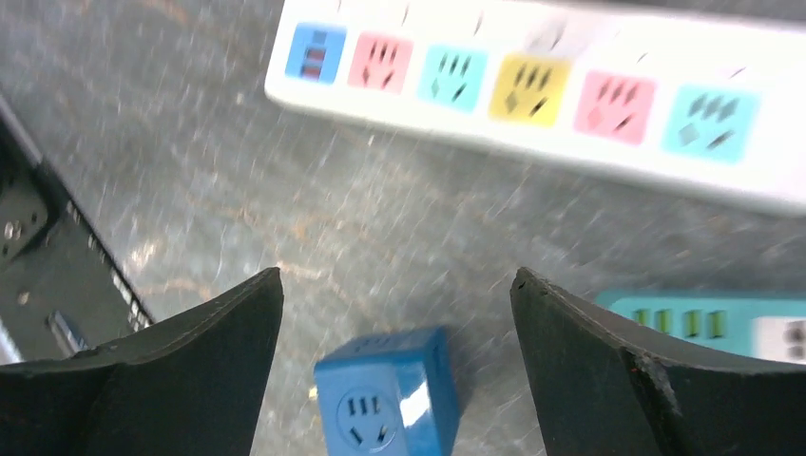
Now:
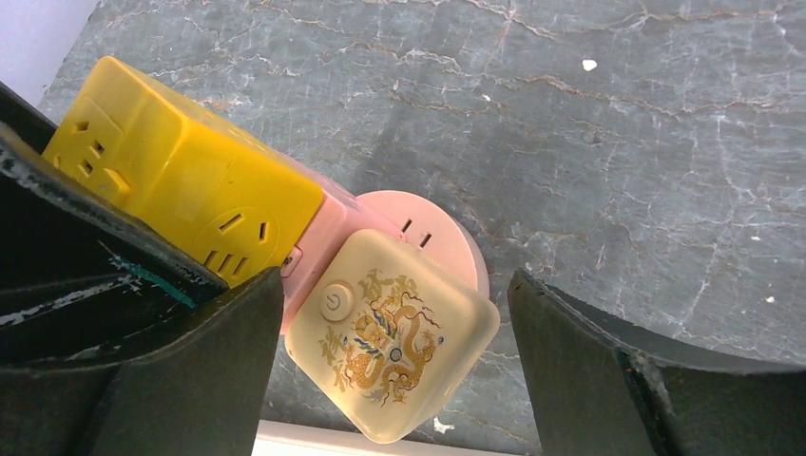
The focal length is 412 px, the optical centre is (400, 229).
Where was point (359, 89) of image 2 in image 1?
out of view
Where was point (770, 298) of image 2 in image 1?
out of view
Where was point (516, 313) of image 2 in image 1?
on the gripper
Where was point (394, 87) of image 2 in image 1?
out of view
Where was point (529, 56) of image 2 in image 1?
out of view
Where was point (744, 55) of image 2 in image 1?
out of view
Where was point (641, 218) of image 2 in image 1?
out of view
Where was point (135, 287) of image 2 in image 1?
out of view
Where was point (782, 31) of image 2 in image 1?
out of view
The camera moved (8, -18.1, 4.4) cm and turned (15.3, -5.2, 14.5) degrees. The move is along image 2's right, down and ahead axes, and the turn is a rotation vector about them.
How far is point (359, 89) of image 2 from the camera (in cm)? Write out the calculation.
In image 1: out of view, so can't triangulate
Estimated depth ≈ 26.9 cm
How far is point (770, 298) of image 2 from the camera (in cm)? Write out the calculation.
In image 1: out of view, so can't triangulate
Estimated depth ≈ 16.9 cm
